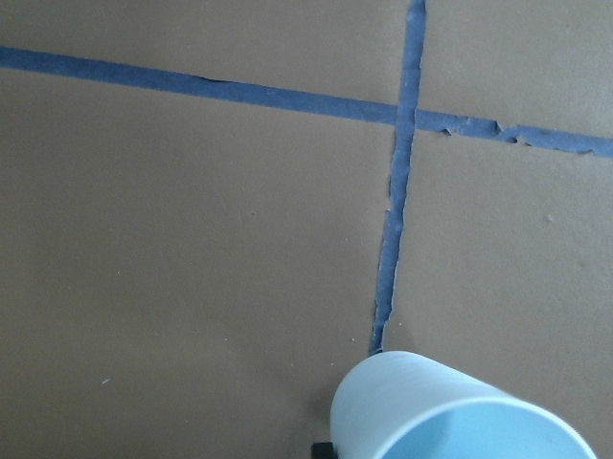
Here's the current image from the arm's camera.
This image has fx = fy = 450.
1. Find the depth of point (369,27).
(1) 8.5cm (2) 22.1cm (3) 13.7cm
2
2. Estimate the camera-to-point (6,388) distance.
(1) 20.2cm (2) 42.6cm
1
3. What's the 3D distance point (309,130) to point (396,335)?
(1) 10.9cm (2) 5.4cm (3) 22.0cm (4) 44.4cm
1
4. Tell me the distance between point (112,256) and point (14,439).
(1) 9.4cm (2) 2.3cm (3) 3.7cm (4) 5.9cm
1
